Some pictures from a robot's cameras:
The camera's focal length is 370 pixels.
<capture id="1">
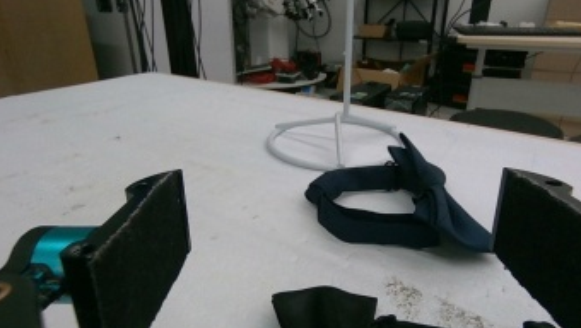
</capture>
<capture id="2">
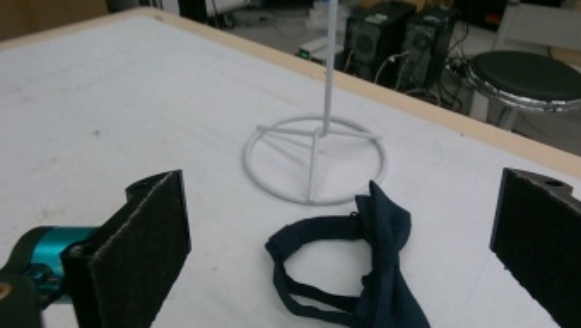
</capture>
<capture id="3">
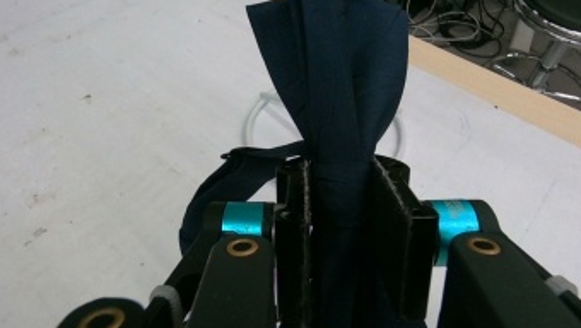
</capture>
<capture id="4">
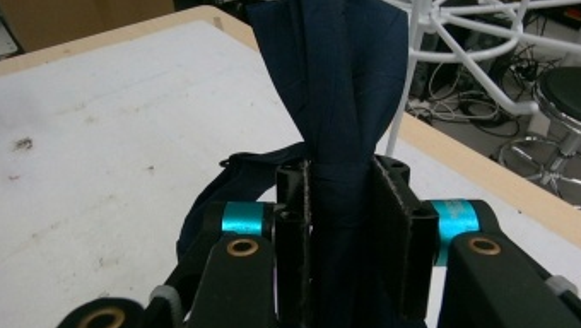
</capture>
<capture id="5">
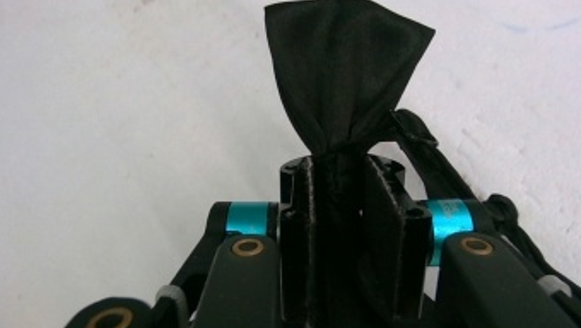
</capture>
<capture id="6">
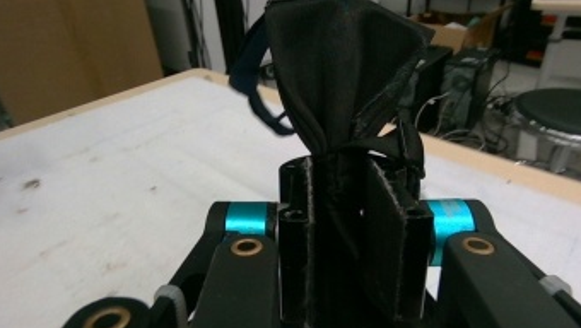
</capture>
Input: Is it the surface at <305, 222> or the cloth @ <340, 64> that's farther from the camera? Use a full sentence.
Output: Given the surface at <305, 222> and the cloth @ <340, 64>, the farther one from the lens is the cloth @ <340, 64>.
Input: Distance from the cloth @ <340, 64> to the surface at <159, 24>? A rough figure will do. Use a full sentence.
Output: The estimated distance from the cloth @ <340, 64> to the surface at <159, 24> is 2.59 m.
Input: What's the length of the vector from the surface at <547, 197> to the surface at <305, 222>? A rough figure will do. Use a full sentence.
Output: The 3D distance between the surface at <547, 197> and the surface at <305, 222> comes to 0.37 m.
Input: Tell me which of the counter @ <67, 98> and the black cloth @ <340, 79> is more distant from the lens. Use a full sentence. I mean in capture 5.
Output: For the counter @ <67, 98> versus the black cloth @ <340, 79>, the deeper object is the counter.
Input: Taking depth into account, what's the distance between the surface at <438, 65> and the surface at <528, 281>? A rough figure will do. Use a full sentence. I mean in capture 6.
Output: In the real scene, the surface at <438, 65> and the surface at <528, 281> are separated by 1.79 m, point to point.
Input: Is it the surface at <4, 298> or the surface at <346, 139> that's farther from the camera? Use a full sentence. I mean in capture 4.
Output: Between the surface at <4, 298> and the surface at <346, 139>, the object deeper in the scene is the surface at <4, 298>.
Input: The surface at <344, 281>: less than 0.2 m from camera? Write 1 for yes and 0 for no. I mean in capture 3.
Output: 1
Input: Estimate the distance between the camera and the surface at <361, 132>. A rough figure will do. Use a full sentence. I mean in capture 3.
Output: The surface at <361, 132> is at a depth of 0.11 m.
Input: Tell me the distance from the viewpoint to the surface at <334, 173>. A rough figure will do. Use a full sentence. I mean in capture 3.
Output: The surface at <334, 173> has a depth from the camera of 0.10 m.
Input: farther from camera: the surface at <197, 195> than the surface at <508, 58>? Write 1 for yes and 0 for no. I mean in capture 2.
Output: 0
